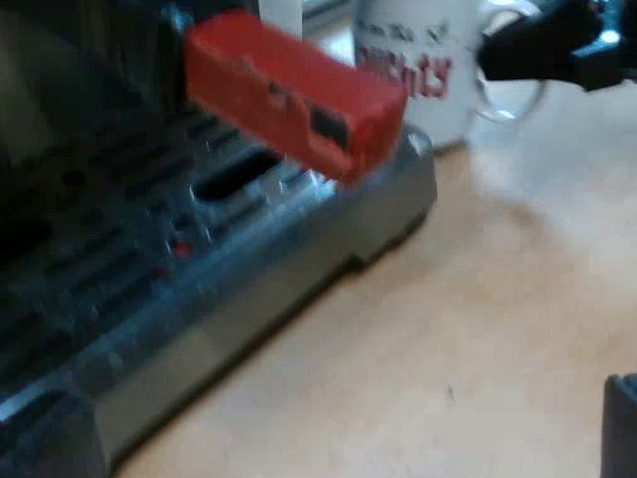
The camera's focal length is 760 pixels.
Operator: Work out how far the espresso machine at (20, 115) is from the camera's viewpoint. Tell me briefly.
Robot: The espresso machine at (20, 115) appears at a camera distance of 35.7 centimeters.
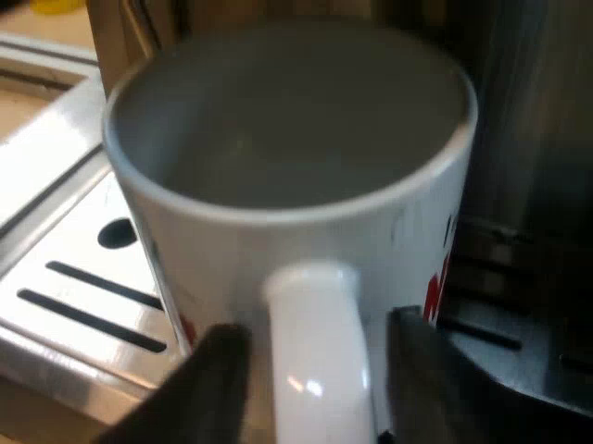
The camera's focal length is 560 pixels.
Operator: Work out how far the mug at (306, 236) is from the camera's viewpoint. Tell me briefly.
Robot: The mug at (306, 236) appears at a camera distance of 9.7 centimeters.
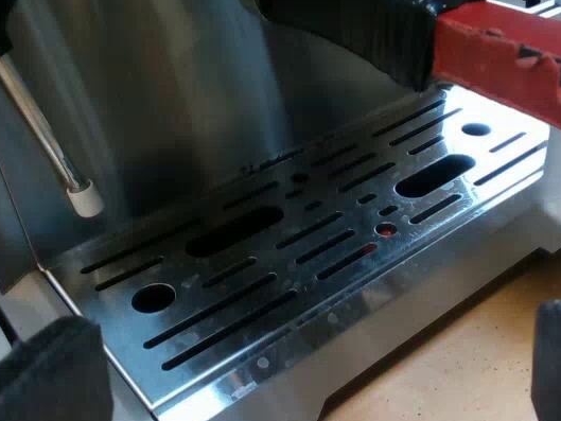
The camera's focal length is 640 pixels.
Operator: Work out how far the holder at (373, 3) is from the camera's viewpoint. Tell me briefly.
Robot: The holder at (373, 3) appears at a camera distance of 16.8 centimeters.
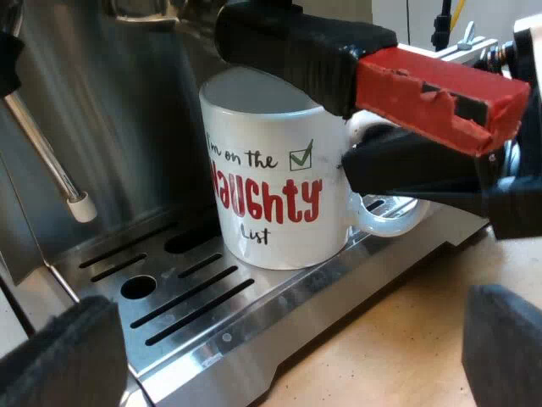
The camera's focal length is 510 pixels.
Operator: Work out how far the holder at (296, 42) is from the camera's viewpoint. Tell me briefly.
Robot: The holder at (296, 42) appears at a camera distance of 17.3 centimeters.
